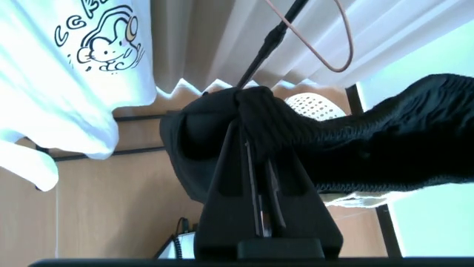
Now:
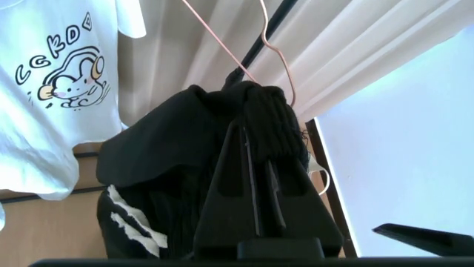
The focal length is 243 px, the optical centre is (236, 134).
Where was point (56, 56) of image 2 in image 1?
[91, 16]
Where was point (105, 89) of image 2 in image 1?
[140, 52]
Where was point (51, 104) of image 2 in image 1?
[90, 67]
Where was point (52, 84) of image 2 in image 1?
[90, 47]
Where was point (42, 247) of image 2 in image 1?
[93, 200]
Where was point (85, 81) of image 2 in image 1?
[120, 43]
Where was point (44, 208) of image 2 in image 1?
[92, 166]
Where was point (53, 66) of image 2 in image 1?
[89, 27]
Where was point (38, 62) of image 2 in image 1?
[74, 23]
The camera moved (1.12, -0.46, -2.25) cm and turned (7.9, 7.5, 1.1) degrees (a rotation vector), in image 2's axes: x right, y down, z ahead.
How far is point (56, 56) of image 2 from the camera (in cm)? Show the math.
In image 1: (91, 16)
Lens distortion: small
Without the rotation = (91, 16) rotated by (-7.9, -7.5, -1.1) degrees = (52, 50)
Disparity in y = 50 − 56 = -6 px, too small to triangulate
Depth ≈ 40.7 cm
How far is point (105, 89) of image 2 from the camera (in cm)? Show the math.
In image 1: (140, 52)
Lens distortion: small
Without the rotation = (140, 52) rotated by (-7.9, -7.5, -1.1) degrees = (104, 86)
Disparity in y = 86 − 89 = -3 px, too small to triangulate
Depth ≈ 61.5 cm
